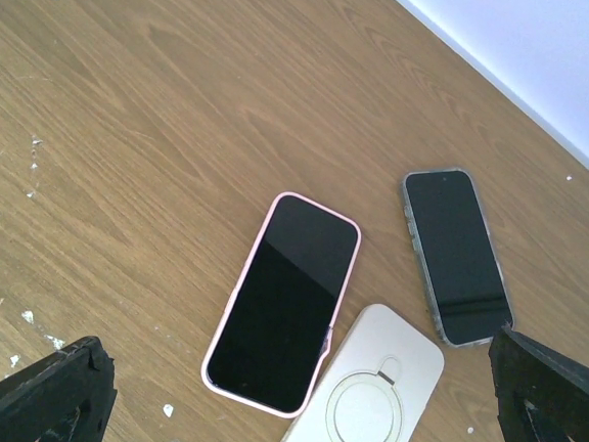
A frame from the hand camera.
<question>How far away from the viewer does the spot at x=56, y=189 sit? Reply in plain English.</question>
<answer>The spot at x=56, y=189 sits about 27.7 cm away.</answer>
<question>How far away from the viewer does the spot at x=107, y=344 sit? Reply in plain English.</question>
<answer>The spot at x=107, y=344 sits about 25.7 cm away.</answer>
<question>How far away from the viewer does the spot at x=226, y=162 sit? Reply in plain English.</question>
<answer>The spot at x=226, y=162 sits about 31.6 cm away.</answer>
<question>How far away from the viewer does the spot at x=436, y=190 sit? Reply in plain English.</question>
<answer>The spot at x=436, y=190 sits about 34.8 cm away.</answer>
